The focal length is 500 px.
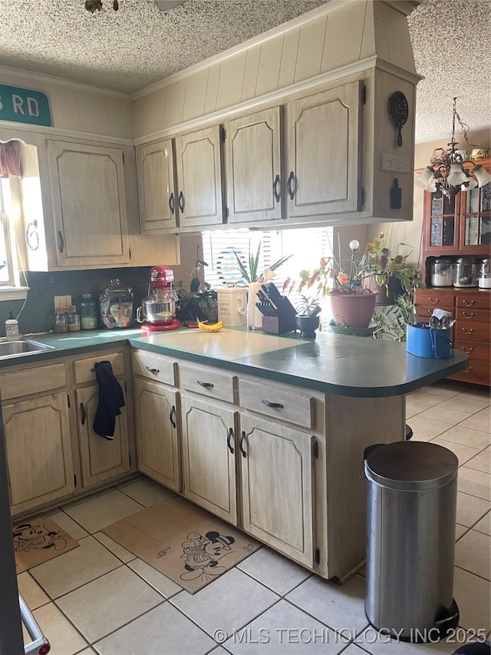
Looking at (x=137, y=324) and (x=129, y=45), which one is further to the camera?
(x=137, y=324)

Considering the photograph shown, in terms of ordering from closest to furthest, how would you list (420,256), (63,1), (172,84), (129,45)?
(63,1) → (129,45) → (172,84) → (420,256)

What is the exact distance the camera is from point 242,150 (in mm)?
2699

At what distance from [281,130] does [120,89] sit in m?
1.35

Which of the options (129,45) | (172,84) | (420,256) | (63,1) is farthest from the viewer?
(420,256)

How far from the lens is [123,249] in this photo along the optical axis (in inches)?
131

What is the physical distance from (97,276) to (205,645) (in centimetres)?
239

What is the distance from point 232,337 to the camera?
2.91m

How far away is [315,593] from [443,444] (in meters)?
1.88

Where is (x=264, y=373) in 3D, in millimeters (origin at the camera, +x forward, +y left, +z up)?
(2133, -81, -197)

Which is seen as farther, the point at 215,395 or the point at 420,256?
the point at 420,256

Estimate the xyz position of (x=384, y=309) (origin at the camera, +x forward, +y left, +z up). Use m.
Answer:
(4.74, -1.33, 0.17)

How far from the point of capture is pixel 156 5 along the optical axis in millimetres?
2139

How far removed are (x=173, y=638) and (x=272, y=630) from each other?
368mm

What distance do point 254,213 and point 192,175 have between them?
580 mm

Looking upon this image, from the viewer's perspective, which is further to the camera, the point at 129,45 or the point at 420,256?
the point at 420,256

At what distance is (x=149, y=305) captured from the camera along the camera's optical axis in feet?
10.7

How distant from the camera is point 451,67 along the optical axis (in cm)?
295

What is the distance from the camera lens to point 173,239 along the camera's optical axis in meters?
3.57

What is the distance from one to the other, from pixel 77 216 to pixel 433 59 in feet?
7.46

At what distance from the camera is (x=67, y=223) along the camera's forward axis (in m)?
3.05

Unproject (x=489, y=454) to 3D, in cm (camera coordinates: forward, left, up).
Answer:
(336, -165, -85)

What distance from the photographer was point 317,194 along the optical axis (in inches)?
93.4
